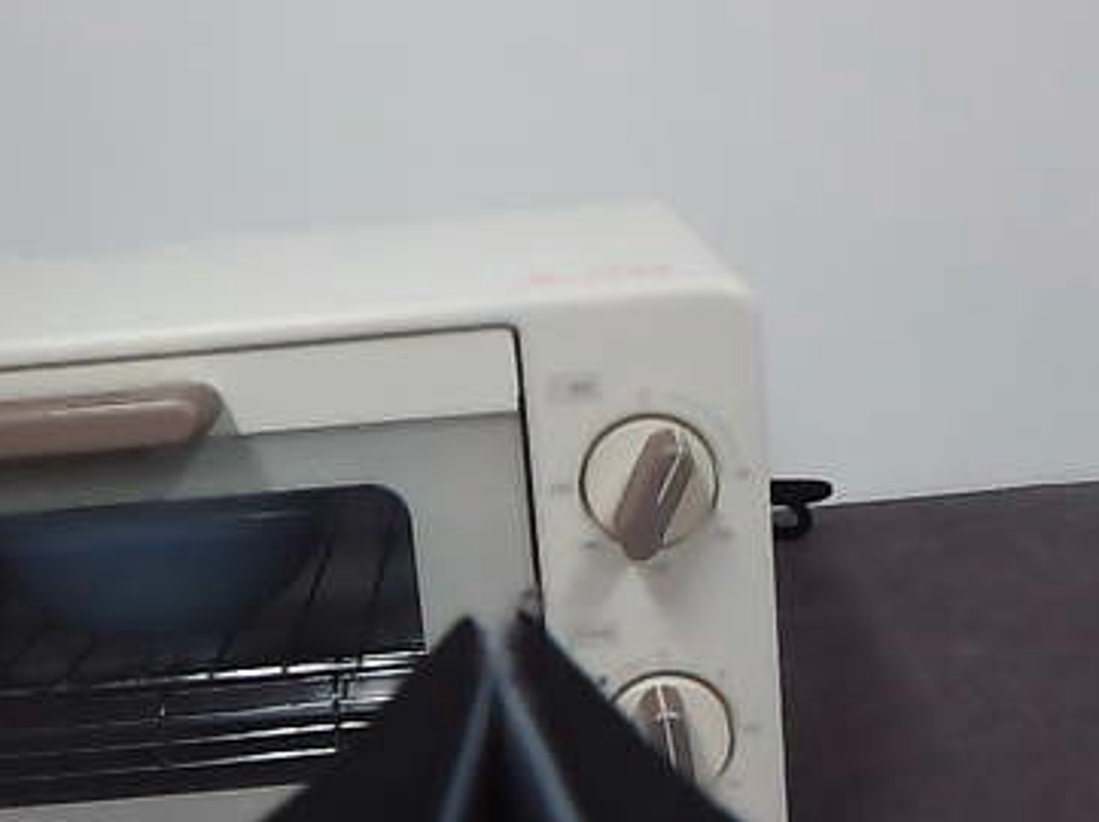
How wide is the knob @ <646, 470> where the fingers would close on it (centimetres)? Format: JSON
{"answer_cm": 3.6}

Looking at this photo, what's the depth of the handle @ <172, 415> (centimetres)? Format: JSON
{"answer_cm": 34.1}

